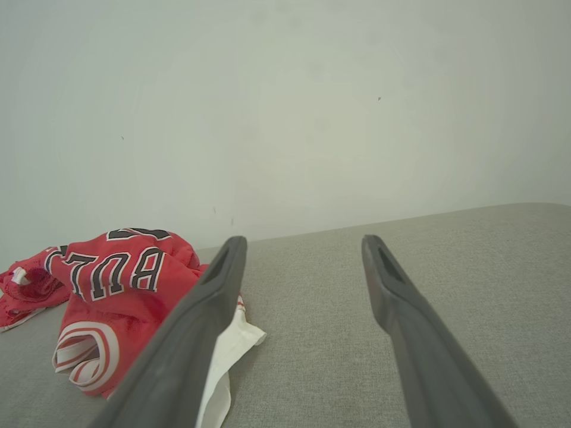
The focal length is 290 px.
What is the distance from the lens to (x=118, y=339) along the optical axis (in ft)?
0.911

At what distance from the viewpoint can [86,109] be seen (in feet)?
2.286

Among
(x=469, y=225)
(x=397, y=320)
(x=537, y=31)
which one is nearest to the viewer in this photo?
(x=397, y=320)

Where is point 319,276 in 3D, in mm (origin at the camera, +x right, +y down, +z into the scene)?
(43, 80, 370)

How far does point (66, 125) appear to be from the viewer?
71.9 cm

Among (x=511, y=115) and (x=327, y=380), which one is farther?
(x=511, y=115)

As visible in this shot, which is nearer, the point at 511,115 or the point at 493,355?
the point at 493,355

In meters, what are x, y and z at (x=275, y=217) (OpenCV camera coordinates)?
(-0.023, 0.009, 0.671)

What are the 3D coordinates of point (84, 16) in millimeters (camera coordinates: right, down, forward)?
(-402, -395, 639)

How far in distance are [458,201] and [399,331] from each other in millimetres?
596

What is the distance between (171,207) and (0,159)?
18.57 inches

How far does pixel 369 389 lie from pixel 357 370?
0.019 meters

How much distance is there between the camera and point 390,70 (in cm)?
54.2

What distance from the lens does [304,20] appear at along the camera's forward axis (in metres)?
0.556

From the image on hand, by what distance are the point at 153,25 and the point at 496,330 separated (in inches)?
29.36

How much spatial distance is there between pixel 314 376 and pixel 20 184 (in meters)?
0.927

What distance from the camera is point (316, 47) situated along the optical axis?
0.563 m

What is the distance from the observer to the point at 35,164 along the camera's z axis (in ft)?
2.529

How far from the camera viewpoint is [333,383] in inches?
8.50

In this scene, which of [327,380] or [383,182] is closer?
[327,380]

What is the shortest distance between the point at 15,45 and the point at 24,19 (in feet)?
0.199

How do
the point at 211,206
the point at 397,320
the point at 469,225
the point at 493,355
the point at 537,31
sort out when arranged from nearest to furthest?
the point at 397,320 → the point at 493,355 → the point at 469,225 → the point at 537,31 → the point at 211,206

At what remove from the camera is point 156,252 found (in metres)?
0.317
